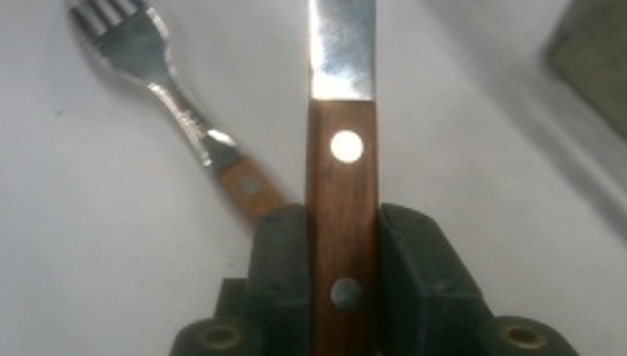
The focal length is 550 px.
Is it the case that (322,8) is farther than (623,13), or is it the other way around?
(623,13)

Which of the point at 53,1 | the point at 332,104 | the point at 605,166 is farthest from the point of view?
the point at 53,1

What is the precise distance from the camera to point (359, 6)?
9.3cm

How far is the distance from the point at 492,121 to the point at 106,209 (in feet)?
0.44

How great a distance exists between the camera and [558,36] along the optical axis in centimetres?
18.5

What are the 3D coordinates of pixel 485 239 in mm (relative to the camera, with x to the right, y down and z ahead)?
(54, 20, 174)

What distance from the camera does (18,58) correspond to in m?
0.20

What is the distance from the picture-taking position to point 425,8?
0.21 metres

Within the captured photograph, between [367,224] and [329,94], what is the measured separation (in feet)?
0.07

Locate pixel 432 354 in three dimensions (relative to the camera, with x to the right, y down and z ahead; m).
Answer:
(0.015, 0.023, 0.069)

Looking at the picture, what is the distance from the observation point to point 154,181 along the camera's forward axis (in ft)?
0.60

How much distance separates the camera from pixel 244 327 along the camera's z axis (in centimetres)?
6.7

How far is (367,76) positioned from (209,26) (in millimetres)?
132

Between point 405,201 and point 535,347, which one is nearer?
point 535,347

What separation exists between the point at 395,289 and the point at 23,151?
162 millimetres

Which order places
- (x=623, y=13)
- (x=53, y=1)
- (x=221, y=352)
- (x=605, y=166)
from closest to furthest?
(x=221, y=352)
(x=623, y=13)
(x=605, y=166)
(x=53, y=1)

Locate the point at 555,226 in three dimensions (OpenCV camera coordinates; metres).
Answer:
(0.077, 0.016, 0.175)

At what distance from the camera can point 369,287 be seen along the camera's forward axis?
0.08 metres

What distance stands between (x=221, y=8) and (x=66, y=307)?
12.1cm

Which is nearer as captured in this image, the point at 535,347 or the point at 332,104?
the point at 535,347

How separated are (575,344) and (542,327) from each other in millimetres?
110

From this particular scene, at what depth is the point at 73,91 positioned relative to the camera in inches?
7.80

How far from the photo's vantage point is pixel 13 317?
6.62 inches
